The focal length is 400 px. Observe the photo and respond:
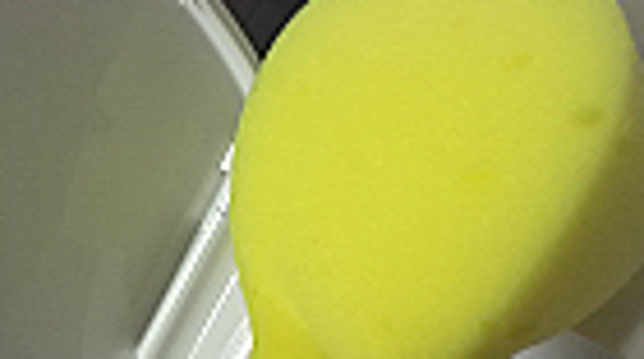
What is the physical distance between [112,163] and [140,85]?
0.154 ft

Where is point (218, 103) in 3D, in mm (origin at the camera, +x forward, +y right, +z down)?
(249, -65, -47)

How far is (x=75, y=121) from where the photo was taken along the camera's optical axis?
0.208m

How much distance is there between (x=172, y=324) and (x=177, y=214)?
0.236ft

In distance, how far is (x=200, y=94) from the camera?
24.1cm

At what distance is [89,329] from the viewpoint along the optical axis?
0.239 m

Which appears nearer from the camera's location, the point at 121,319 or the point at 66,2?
the point at 66,2

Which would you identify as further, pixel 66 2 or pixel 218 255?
pixel 218 255

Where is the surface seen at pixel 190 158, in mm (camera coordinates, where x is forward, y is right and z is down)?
(249, -82, -13)

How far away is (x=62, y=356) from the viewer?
233mm

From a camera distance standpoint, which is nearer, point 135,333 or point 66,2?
point 66,2

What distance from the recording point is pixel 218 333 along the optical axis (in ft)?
0.805

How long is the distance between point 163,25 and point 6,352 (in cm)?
20.5

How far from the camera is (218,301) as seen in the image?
0.250m

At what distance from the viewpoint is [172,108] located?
0.235 meters

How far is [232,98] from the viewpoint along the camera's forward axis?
0.833ft

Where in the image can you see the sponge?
(443, 186)
